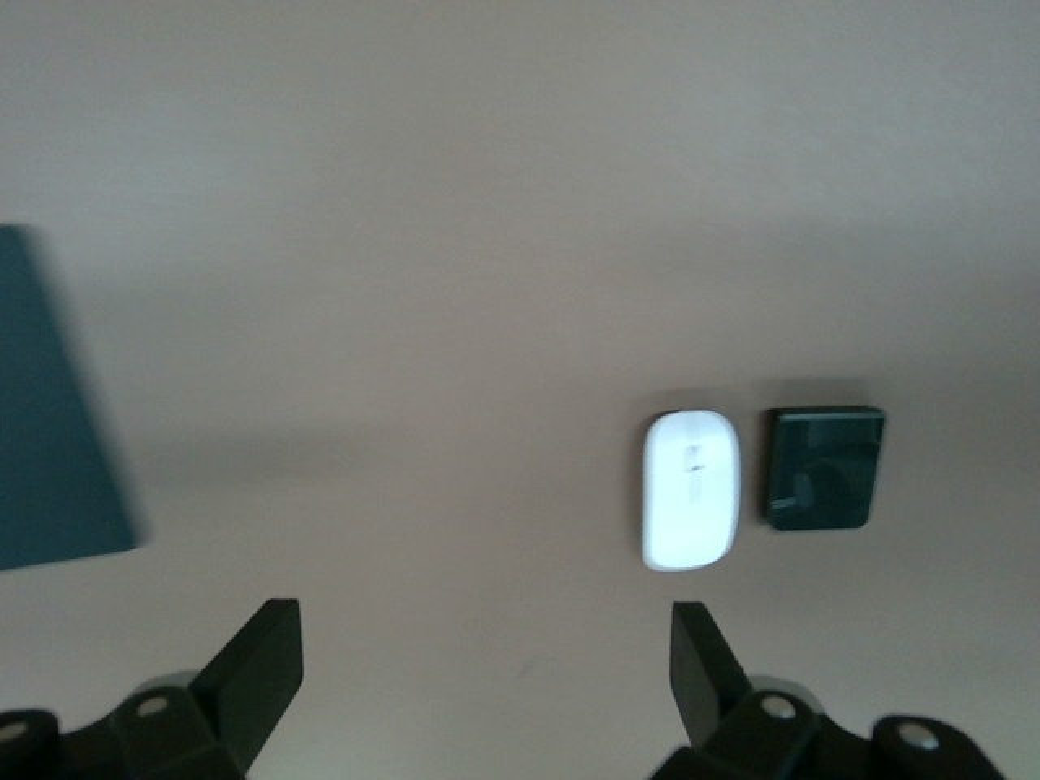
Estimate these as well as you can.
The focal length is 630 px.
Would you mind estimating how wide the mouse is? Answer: 60 mm
